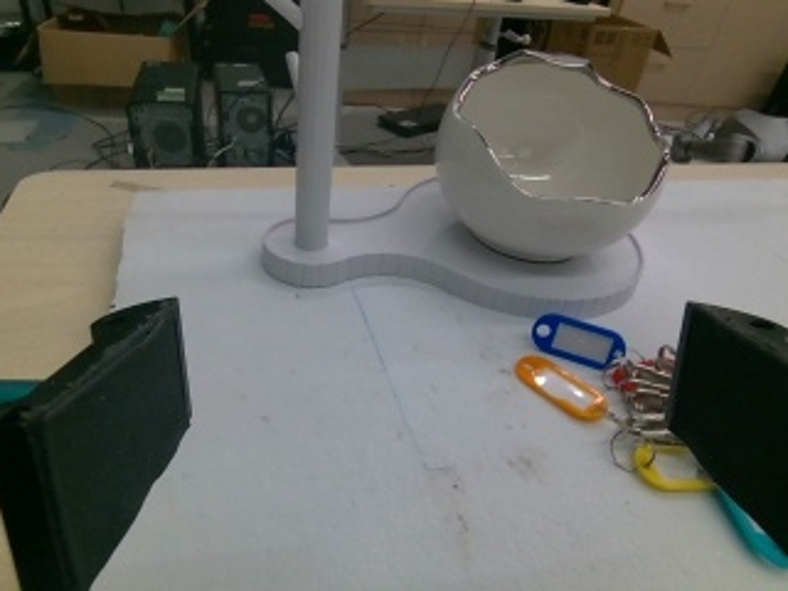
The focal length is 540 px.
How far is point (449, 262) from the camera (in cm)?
32.3
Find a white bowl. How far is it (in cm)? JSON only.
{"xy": [550, 144], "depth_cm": 37.0}
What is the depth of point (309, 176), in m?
0.294
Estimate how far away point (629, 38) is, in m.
2.134
